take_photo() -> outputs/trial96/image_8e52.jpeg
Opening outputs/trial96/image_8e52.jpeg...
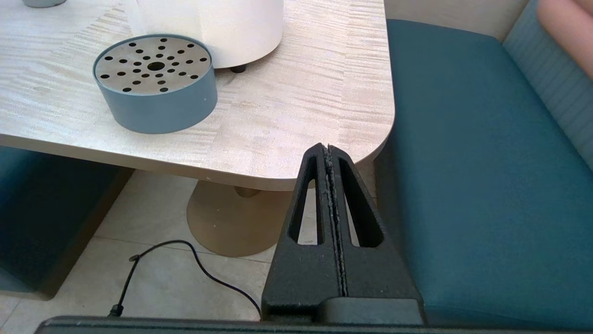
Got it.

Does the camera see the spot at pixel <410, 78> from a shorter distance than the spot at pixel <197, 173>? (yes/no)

No.

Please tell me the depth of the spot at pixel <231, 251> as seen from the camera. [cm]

Approx. 96 cm.

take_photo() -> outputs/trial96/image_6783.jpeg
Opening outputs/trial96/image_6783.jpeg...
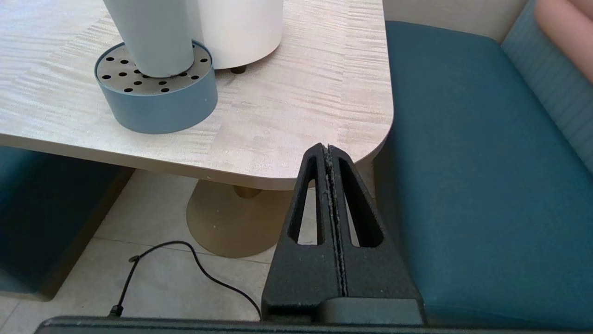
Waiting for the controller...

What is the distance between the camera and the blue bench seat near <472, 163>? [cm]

Approx. 68 cm.

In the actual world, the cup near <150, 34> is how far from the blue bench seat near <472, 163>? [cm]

Approx. 69 cm.

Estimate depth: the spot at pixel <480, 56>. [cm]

Approx. 102 cm.

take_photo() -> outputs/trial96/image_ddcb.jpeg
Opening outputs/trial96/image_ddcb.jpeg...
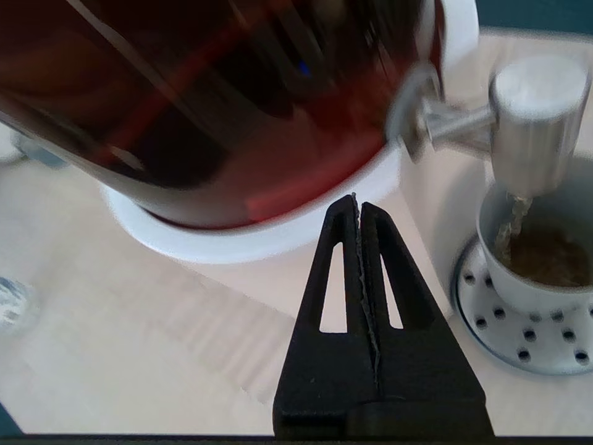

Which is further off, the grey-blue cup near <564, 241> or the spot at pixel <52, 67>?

The grey-blue cup near <564, 241>.

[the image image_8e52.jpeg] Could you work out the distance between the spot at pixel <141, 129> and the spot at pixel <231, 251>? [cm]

Approx. 74 cm.

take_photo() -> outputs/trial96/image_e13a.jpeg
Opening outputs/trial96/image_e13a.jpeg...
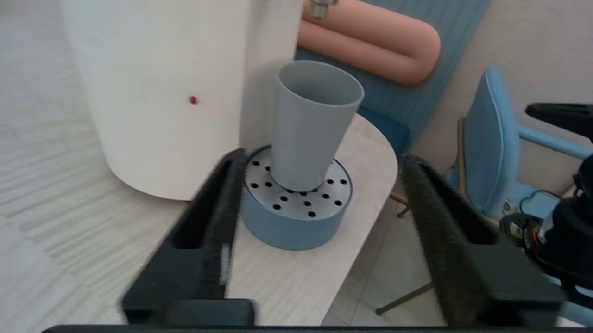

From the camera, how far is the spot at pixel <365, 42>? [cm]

Approx. 110 cm.

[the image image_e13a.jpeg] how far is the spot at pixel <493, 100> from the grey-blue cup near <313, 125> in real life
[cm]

Approx. 65 cm.

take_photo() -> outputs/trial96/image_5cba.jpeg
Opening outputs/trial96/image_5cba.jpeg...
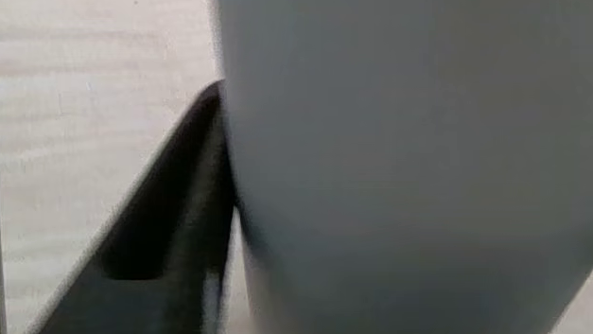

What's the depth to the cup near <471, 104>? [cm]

Approx. 6 cm.

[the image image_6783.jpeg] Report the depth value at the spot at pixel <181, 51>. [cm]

Approx. 29 cm.

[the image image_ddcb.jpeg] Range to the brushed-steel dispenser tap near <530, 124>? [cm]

Approx. 11 cm.

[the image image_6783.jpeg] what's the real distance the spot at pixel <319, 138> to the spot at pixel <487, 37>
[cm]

Approx. 118 cm.

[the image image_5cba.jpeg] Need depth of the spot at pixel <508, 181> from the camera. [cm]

Approx. 7 cm.

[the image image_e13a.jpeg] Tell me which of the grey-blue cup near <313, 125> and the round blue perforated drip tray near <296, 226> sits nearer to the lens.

The grey-blue cup.

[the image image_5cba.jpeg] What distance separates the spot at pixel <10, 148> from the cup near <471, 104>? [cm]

Approx. 15 cm.

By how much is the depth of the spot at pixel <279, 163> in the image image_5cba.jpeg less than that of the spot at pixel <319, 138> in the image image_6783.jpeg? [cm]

21 cm.

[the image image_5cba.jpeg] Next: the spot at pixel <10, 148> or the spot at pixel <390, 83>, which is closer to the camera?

The spot at pixel <390, 83>.

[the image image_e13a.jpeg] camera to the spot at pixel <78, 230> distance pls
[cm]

Approx. 29 cm.

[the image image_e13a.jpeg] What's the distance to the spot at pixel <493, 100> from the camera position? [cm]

Approx. 70 cm.

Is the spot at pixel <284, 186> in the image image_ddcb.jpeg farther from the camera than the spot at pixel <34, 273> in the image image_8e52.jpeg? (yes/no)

No.

